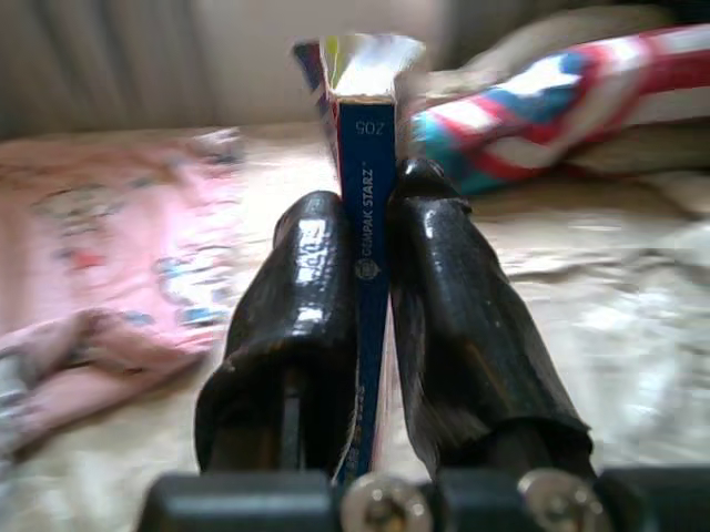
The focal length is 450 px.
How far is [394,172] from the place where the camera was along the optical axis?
0.081m

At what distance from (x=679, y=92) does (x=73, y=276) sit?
1.213 m

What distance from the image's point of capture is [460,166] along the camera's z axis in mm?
922

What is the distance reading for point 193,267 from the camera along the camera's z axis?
77.0cm

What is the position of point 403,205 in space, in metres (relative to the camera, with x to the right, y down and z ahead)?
(0.009, -0.010, 0.079)

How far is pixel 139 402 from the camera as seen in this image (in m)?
0.568

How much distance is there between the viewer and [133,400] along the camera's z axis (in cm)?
56.8

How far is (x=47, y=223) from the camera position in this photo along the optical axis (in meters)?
0.856

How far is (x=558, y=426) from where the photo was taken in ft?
0.223

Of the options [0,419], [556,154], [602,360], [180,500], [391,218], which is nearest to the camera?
[180,500]

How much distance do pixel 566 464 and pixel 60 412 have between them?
2.015ft

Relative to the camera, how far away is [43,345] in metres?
0.550

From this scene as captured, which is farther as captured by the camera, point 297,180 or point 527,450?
point 297,180

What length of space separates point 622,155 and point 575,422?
1099mm

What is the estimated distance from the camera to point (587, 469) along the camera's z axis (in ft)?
0.223

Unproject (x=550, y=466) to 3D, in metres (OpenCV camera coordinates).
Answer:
(0.030, 0.030, 0.065)

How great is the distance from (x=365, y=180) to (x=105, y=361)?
60.0 centimetres

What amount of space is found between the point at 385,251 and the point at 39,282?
2.694ft

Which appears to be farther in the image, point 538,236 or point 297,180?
point 297,180

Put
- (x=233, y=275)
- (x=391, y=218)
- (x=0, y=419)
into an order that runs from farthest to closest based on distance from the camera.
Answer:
(x=233, y=275), (x=0, y=419), (x=391, y=218)

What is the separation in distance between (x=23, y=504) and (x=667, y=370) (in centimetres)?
81.5

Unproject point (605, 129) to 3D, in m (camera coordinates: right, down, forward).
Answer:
(0.542, -0.282, 0.934)

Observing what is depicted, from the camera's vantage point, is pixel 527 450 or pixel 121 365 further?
pixel 121 365
